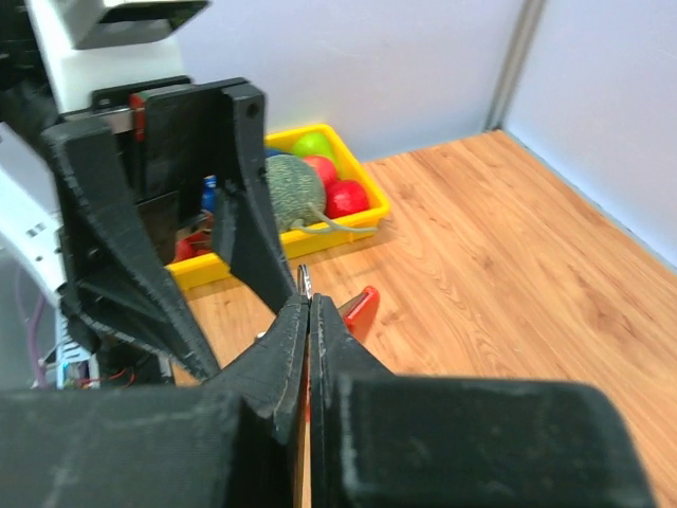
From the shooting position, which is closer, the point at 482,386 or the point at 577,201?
the point at 482,386

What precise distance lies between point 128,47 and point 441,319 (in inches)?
20.26

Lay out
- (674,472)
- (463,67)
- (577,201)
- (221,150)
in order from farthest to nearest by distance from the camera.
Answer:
1. (463,67)
2. (577,201)
3. (674,472)
4. (221,150)

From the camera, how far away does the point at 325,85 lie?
0.759 metres

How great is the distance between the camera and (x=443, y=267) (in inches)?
26.52

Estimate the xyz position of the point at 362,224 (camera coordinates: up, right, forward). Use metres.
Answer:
(0.042, 0.033, 0.663)

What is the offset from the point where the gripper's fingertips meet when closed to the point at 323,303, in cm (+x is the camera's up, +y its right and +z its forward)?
(0.3, 1.1, -1.5)

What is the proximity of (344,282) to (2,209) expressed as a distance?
41.3 centimetres

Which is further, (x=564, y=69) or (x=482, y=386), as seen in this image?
(x=564, y=69)

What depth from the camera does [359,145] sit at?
34.51 inches

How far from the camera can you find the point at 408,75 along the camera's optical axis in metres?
0.812

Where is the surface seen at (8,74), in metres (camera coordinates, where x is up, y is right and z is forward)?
(0.086, -0.158, 0.205)

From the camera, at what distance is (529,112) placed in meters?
0.883

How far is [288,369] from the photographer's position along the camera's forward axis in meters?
0.086

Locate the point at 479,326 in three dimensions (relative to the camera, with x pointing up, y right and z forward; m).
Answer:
(-0.095, 0.183, 0.606)

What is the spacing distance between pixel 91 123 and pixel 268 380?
5.14 inches

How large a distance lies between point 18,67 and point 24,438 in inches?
9.29

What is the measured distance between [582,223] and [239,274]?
0.671m

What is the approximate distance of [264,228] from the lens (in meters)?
0.223

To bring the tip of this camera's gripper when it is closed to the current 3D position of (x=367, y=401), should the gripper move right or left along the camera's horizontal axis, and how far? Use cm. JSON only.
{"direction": "right", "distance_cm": 1.8}

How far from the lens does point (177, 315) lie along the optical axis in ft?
0.599

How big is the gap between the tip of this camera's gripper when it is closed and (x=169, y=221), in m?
0.108

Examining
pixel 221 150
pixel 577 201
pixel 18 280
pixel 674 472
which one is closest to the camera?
pixel 221 150

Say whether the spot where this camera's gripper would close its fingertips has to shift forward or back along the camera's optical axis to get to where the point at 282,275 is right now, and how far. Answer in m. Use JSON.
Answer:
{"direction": "forward", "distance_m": 0.078}

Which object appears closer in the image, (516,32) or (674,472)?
(674,472)

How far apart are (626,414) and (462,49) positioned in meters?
0.625

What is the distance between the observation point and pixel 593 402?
0.115 feet
